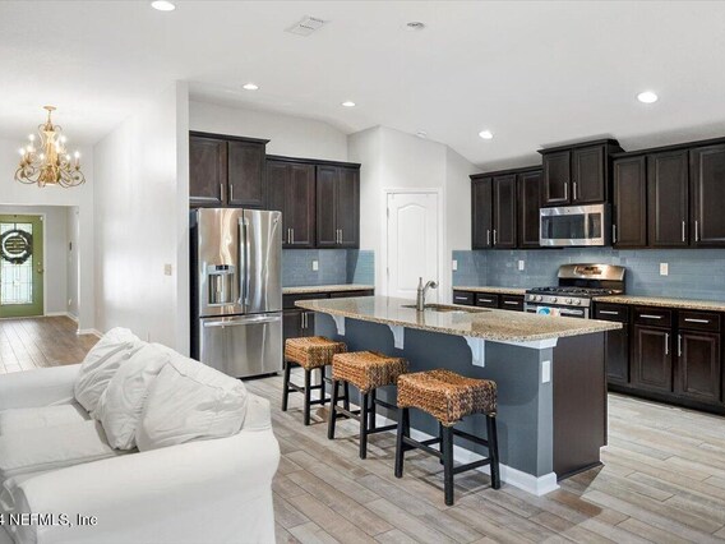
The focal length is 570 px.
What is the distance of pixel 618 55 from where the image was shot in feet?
14.0

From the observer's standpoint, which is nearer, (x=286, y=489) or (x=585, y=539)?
(x=585, y=539)

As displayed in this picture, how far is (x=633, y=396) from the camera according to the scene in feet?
17.3

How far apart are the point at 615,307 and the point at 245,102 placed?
14.3ft

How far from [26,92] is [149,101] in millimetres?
1192

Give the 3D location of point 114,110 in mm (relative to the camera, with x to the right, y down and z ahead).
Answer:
(-2885, -1877, 6669)

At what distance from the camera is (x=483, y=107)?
5709mm

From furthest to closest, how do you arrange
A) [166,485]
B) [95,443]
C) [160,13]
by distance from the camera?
[160,13] → [95,443] → [166,485]

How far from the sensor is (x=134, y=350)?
10.3 feet

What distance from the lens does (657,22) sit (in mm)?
3806

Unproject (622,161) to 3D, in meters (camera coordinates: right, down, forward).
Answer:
(2.52, -1.07, 5.54)

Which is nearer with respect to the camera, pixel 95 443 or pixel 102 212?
pixel 95 443

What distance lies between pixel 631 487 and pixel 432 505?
1.18 m

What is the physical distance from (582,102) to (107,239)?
21.6 ft

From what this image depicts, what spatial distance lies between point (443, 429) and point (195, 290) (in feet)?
10.9

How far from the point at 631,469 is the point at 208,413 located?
2665mm

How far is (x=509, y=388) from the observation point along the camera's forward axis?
3.30 meters

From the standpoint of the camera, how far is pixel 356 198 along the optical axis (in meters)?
7.32

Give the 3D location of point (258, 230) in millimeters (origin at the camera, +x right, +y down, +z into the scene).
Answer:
(-1065, -425, 5868)

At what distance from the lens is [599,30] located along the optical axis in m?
3.99

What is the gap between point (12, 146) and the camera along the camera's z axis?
8.44 metres

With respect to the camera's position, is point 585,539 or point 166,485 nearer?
point 166,485

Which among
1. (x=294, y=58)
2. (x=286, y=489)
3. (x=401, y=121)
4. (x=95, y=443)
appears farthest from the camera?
(x=401, y=121)
